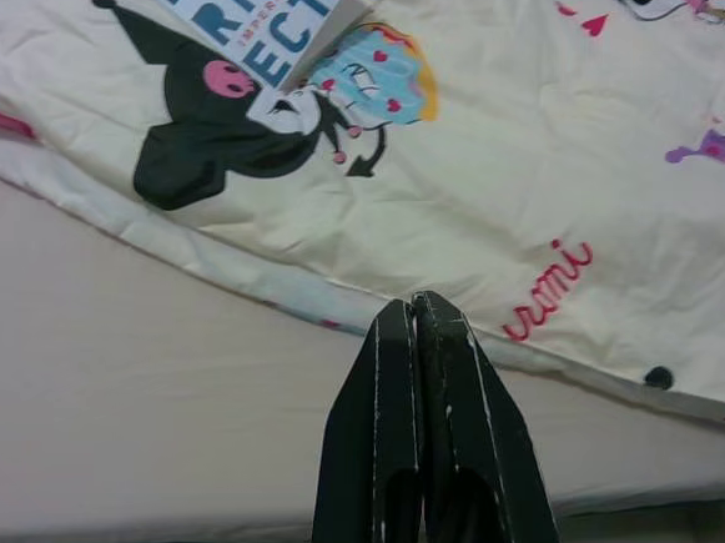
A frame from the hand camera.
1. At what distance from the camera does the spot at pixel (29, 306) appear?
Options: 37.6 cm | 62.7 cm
37.6 cm
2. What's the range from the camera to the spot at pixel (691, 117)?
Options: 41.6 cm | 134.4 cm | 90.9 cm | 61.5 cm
41.6 cm
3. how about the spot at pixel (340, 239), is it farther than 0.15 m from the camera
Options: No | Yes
Yes
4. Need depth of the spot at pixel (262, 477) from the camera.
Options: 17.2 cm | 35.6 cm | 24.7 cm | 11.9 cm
35.6 cm
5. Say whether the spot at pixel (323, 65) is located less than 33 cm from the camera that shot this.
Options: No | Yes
No
